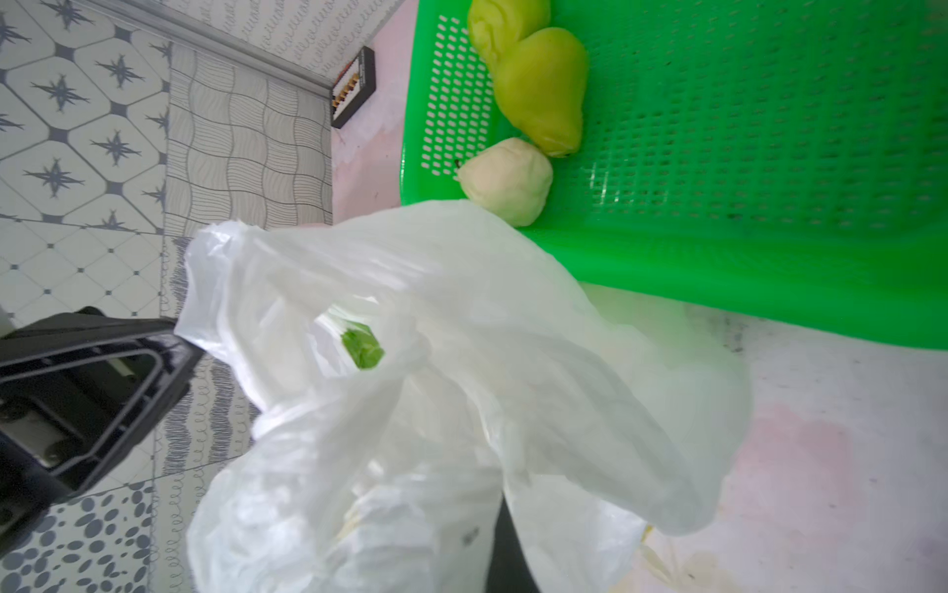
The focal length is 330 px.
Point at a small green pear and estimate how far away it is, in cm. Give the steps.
Pixel: (541, 75)
Edges: (494, 86), (584, 95)
Size in pixels = √((584 - 494)² + (95 - 86)²) = 90 px
True size ≈ 7.1 cm
Depth = focal length × true size / size in pixels = 330 × 7.1 / 90 = 26.0 cm
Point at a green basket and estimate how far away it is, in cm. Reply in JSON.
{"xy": [752, 188], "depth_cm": 20.6}
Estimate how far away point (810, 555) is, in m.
0.188
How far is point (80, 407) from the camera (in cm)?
14.3
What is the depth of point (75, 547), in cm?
44.9
